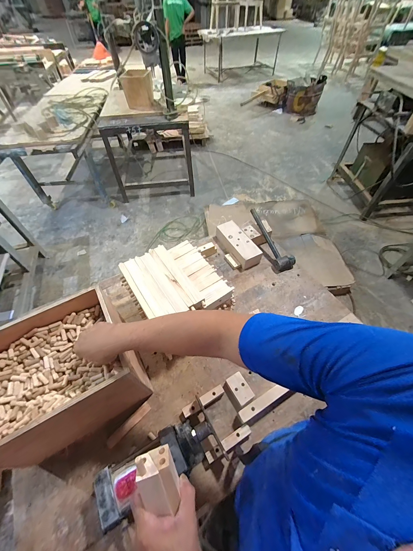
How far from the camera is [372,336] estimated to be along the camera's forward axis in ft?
0.755

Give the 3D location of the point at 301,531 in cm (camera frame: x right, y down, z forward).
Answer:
(8.6, 23.2, 20.3)

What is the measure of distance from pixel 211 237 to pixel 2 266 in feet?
4.959

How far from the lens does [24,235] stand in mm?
1849

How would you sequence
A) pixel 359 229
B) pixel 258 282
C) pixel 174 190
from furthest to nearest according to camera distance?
pixel 174 190
pixel 359 229
pixel 258 282

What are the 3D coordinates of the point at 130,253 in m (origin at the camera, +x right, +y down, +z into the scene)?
(-0.697, -0.198, 2.061)

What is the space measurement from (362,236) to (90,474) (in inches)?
98.95

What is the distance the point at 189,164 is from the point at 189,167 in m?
0.054

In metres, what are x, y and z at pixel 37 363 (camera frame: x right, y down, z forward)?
(-0.419, 0.218, 0.555)

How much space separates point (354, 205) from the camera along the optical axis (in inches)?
89.23

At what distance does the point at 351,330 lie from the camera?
0.248 meters

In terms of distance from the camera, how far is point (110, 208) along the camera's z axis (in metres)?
2.416

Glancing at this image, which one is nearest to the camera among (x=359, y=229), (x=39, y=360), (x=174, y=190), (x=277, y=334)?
(x=277, y=334)

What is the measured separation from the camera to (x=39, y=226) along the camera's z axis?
2.345 meters

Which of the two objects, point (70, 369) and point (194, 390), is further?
point (194, 390)

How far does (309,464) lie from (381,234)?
2.401 metres

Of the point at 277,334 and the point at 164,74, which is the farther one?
the point at 164,74

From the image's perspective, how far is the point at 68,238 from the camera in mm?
2182

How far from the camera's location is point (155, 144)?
7.062ft

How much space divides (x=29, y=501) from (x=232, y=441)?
48.6cm

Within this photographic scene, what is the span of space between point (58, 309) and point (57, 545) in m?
0.504

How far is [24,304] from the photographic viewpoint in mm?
1722
